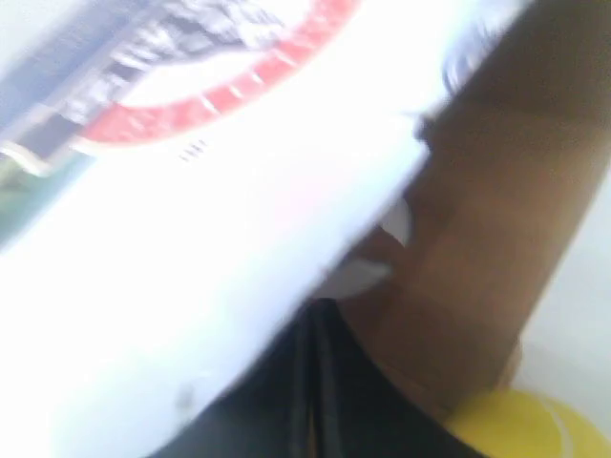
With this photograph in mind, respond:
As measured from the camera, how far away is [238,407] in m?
0.071

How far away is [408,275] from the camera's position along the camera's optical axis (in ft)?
0.784

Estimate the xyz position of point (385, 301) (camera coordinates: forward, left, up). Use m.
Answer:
(0.234, -0.041, -0.047)

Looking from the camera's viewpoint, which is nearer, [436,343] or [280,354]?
[280,354]

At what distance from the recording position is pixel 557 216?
23.3cm

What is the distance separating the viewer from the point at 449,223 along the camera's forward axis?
0.822 feet

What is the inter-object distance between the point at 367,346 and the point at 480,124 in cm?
15.3

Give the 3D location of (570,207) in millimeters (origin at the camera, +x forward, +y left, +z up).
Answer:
(233, -131, 0)

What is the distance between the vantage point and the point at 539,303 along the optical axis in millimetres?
212

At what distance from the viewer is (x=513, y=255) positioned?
22.7 cm

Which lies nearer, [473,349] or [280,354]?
[280,354]

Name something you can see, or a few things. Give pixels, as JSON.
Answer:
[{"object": "ball", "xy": [530, 430]}]

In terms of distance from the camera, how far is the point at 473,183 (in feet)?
0.857

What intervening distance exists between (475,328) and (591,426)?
5.4 cm

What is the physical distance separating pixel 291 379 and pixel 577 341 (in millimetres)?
167

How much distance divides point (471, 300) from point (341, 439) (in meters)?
0.173

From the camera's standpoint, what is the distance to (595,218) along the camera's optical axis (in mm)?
228

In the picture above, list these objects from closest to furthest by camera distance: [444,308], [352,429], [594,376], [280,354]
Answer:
[352,429] < [280,354] < [594,376] < [444,308]
